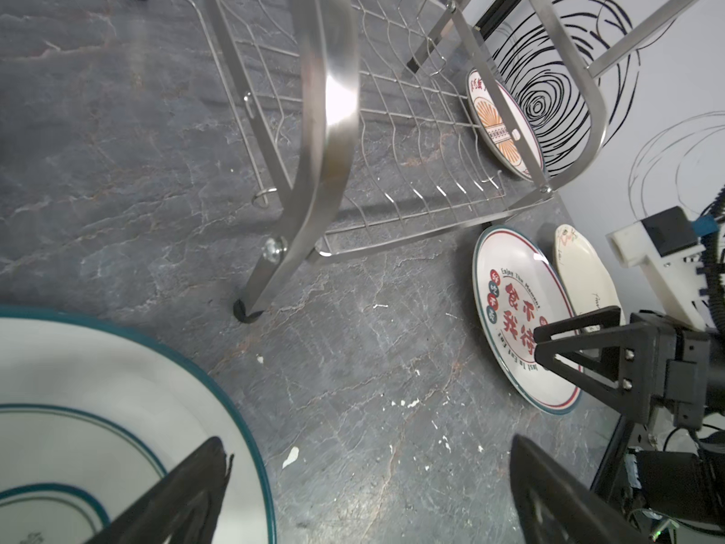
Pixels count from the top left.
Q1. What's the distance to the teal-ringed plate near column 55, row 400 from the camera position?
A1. 123 mm.

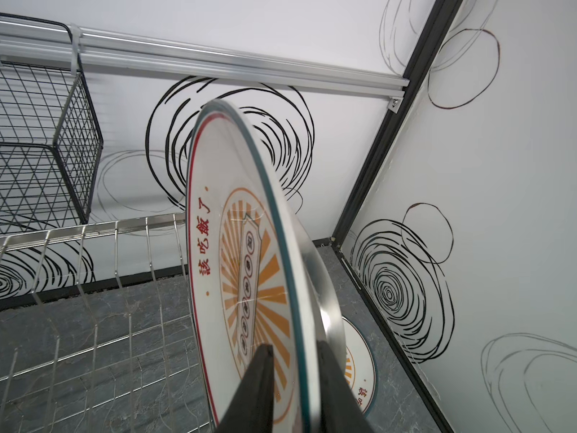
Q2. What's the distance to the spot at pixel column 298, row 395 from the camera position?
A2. 65 mm.

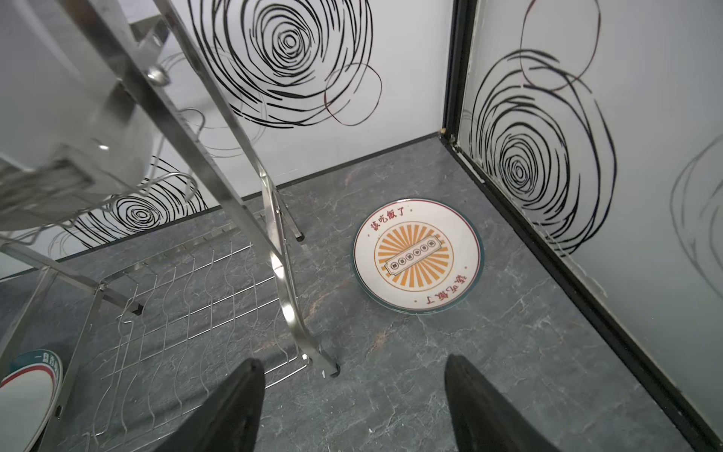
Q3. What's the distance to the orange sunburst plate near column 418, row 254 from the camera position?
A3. 403 mm.

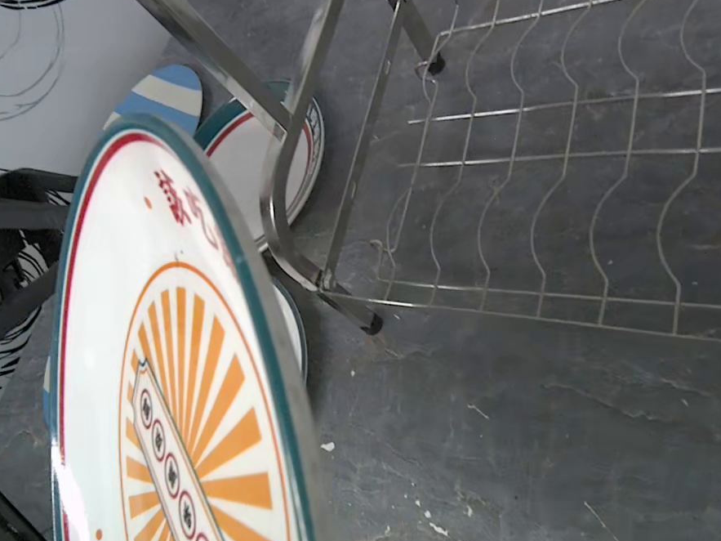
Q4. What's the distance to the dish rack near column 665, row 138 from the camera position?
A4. 371 mm.

